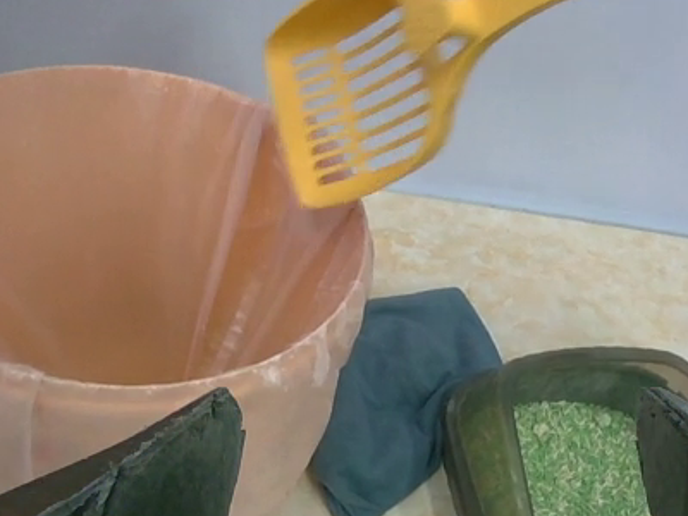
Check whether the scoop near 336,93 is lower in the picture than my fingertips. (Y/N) N
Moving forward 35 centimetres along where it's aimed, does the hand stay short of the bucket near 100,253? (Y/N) N
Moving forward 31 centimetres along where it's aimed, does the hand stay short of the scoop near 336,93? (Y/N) N
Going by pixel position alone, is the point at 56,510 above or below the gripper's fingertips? below
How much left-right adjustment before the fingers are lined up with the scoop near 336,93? left: 54 millimetres
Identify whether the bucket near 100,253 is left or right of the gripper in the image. left
